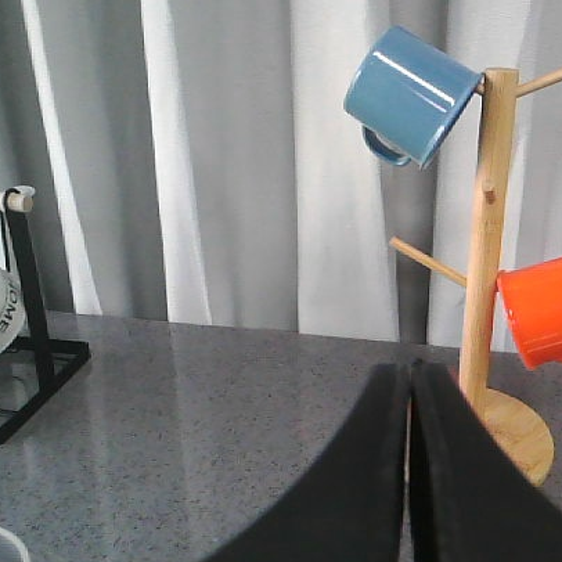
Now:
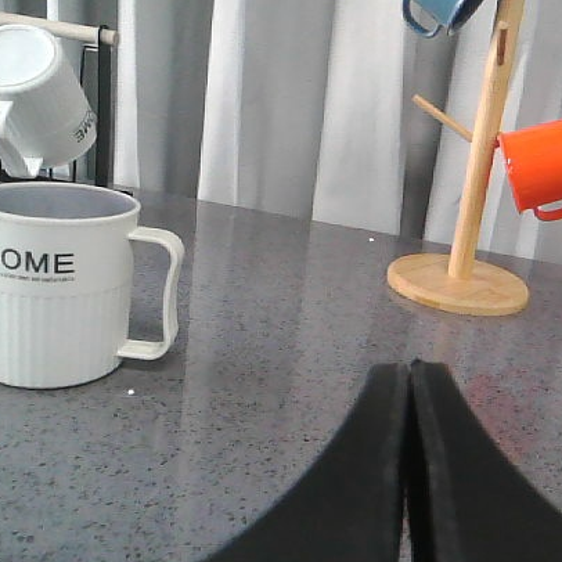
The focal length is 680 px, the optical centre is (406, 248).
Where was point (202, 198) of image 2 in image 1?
[174, 320]
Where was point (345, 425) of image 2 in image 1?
on the gripper
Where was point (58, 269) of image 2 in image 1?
out of view
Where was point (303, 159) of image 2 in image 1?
[281, 264]
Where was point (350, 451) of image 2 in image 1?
on the gripper
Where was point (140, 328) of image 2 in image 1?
out of view
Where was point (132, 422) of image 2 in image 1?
out of view
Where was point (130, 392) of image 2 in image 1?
out of view
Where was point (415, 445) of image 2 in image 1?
on the gripper
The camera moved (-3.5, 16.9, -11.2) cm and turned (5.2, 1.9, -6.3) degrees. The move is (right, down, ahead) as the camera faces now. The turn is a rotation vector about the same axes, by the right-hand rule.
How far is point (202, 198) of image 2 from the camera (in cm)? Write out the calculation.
In image 1: (174, 320)
Lens distortion: small
Corrected for the turn = (174, 320) rotated by (-5.2, -1.9, 6.3) degrees = (135, 356)
Disparity in y = 356 - 198 = 158 px
Pixels from centre = 356 - 248 = 108 px
Depth = (focal length · move down - pixels from centre · move ahead) / disparity = (680 · 16.9 - 108 · (-11.2)) / 158 = (11492 - (-1209.6)) / 158 = 12701.6 / 158 = 80.4 cm
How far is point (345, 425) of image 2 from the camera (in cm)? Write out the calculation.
In image 1: it moves with the camera, so can't triangulate
Depth by eye ≈ 9.1 cm
